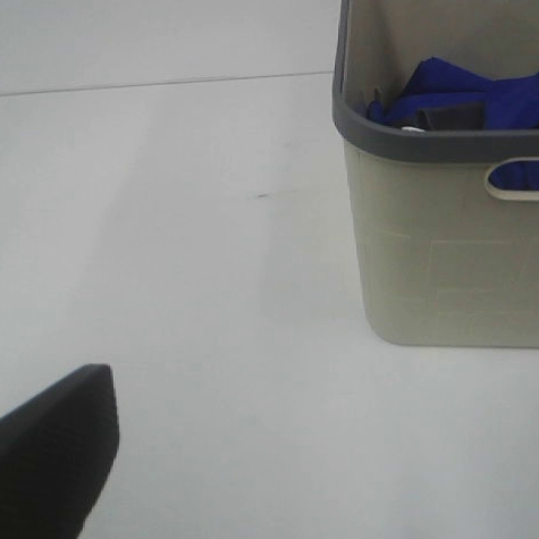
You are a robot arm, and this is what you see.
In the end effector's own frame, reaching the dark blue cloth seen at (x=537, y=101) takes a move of seventeen centimetres right, two centimetres up and thirty-five centimetres forward.
